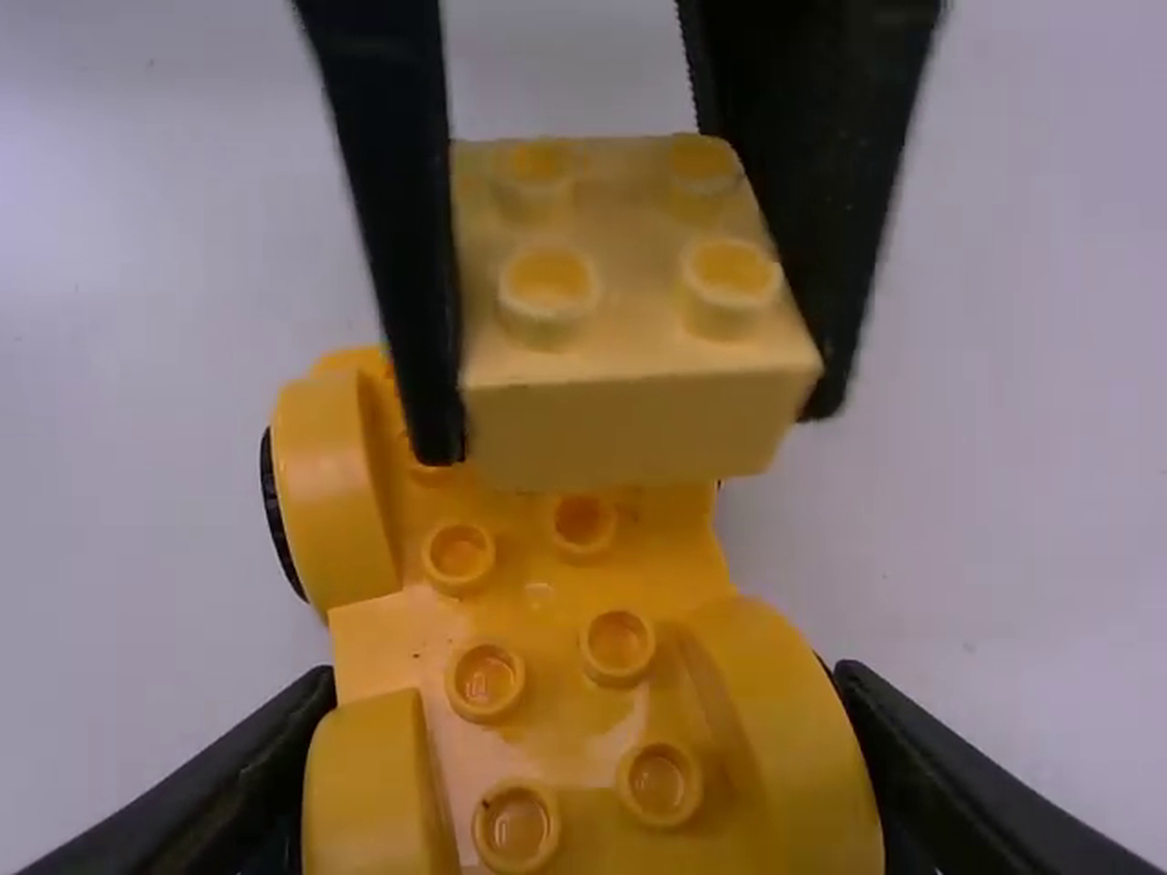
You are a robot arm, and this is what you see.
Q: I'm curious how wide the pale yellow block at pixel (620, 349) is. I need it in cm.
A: About 3.0 cm
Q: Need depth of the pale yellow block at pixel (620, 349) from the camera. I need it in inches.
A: About 2.5 in
